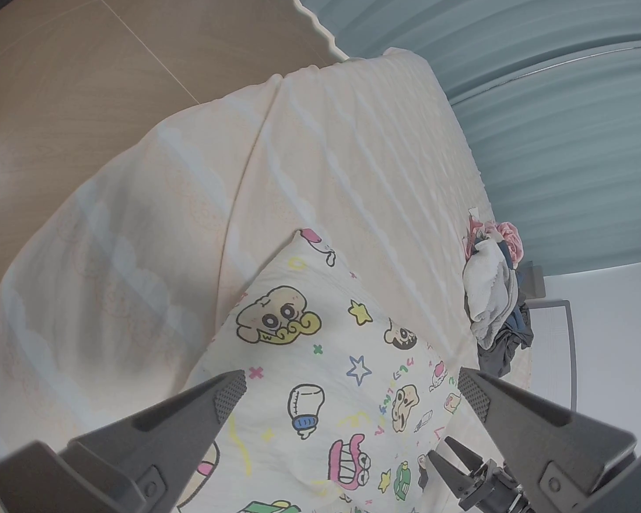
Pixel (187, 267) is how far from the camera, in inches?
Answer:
I'd say 5.2 in.
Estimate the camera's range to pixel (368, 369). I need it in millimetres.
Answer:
Estimated at 164 mm.
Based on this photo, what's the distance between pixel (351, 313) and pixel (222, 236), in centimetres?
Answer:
About 10.6 cm.
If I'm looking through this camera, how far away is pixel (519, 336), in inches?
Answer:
I'd estimate 19.7 in.
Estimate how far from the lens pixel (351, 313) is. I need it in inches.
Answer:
About 6.4 in from the camera.
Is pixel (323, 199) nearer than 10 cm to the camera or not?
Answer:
no
